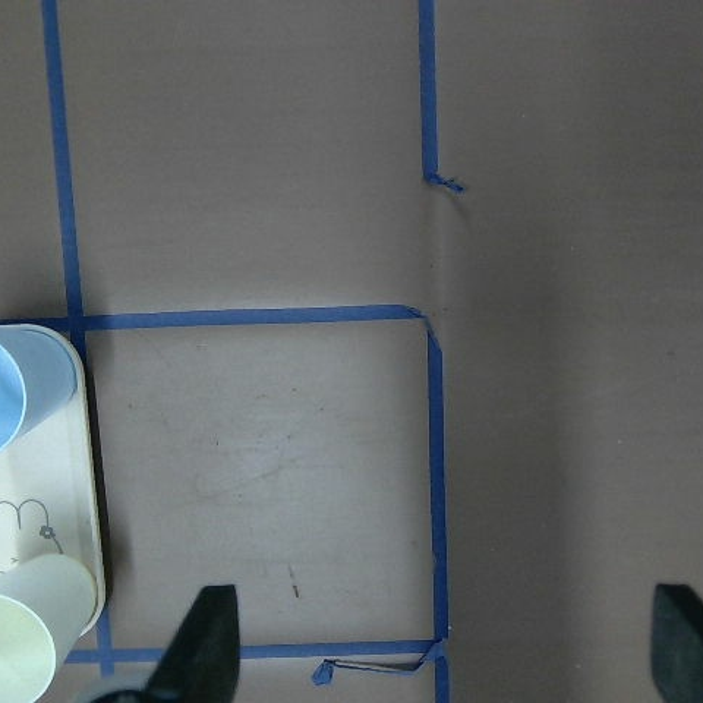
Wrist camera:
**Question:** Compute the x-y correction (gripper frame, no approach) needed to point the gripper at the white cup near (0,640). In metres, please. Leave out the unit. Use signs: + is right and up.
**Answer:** -0.277, -0.163

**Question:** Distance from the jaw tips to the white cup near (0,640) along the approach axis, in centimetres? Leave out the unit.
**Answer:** 26.7

